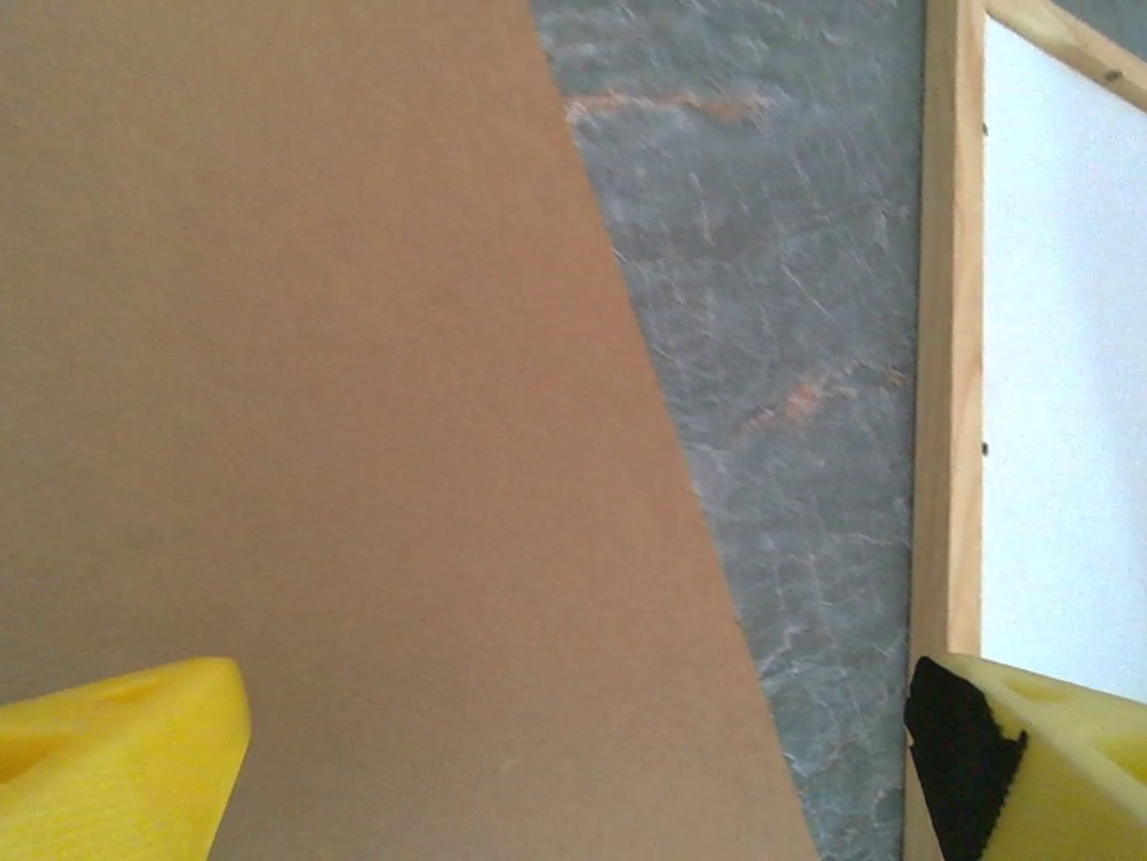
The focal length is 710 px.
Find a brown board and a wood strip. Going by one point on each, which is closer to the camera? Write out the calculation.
Brown board: pixel (336, 431), depth: about 16.7 cm
Wood strip: pixel (950, 399), depth: about 23.4 cm
Depths: 16.7 < 23.4
Closer to the camera: brown board
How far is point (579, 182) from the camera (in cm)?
20.5
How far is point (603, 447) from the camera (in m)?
0.20
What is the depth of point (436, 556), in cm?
17.2
